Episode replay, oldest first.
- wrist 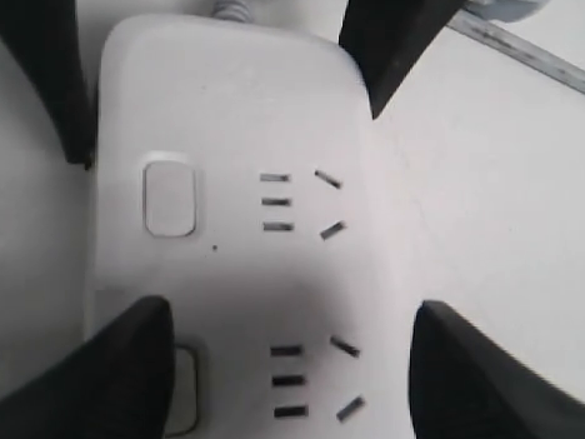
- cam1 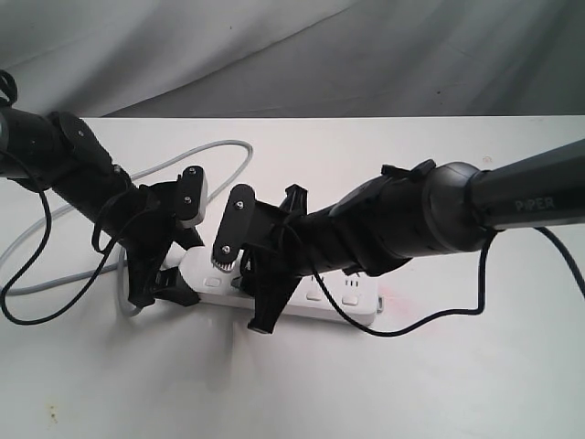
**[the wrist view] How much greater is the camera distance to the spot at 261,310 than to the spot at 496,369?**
~51 millimetres.

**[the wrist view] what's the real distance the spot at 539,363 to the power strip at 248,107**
~128 millimetres.

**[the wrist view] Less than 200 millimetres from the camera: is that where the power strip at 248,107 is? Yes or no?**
Yes.

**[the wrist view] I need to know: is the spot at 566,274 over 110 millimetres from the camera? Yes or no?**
Yes.

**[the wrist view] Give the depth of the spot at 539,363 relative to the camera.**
~204 millimetres.

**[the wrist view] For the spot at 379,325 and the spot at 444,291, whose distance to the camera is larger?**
The spot at 444,291.

